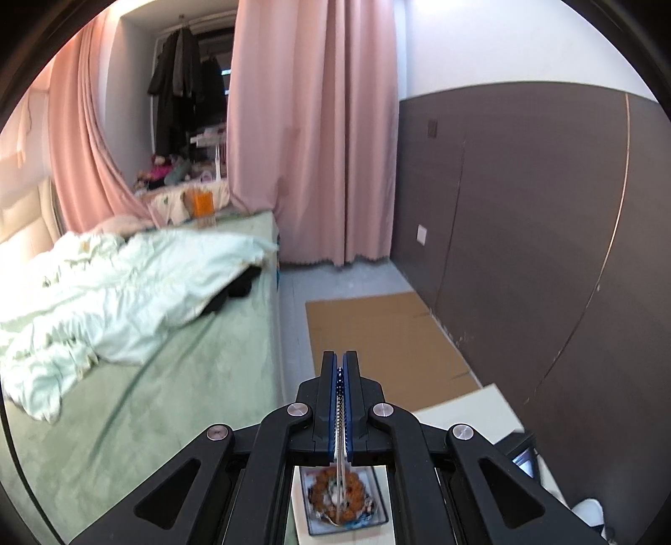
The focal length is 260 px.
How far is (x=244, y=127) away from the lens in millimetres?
1105

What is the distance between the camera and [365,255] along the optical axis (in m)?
1.799

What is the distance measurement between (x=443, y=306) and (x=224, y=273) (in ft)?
3.426

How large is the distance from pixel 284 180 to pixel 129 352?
4.139ft

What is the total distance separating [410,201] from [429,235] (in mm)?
293

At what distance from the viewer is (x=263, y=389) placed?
48.0cm

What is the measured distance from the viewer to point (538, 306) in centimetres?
65.2

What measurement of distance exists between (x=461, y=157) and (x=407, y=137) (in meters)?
0.566

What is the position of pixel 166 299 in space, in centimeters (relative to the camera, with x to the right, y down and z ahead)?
(-47.8, 2.1, 61.0)

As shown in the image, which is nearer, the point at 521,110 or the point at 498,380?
the point at 521,110

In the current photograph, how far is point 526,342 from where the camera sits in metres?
0.705

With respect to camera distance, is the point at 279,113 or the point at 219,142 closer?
the point at 279,113

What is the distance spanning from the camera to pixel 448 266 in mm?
1173

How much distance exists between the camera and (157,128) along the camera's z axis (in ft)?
4.291

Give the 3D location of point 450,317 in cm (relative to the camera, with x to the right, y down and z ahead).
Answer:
(56.0, 13.0, 119.2)

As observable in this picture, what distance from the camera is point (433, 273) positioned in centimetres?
132.6
